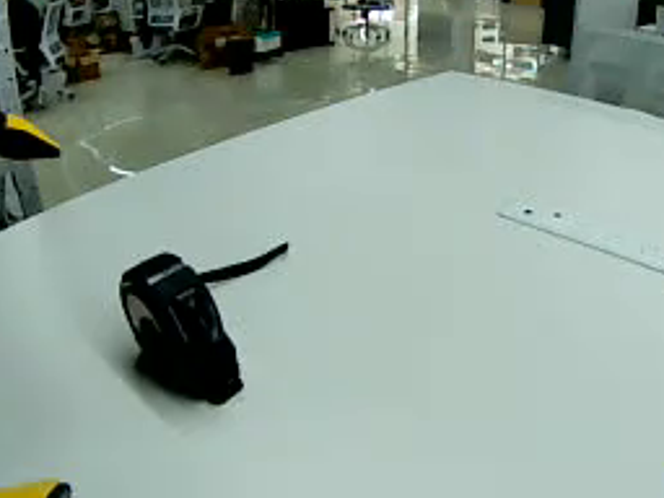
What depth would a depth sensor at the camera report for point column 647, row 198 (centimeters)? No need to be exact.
Around 62 centimeters.
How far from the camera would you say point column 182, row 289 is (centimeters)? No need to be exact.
About 35 centimeters from the camera.
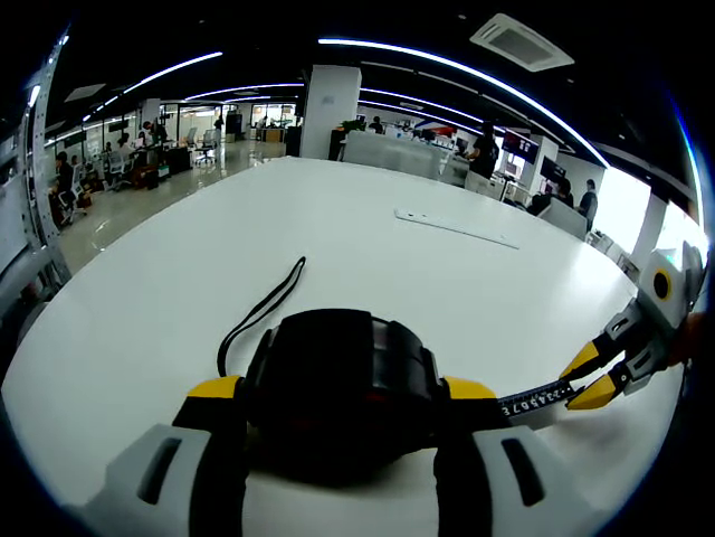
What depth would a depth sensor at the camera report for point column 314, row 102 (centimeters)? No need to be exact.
Around 411 centimeters.
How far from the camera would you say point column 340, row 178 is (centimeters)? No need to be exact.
About 64 centimeters from the camera.
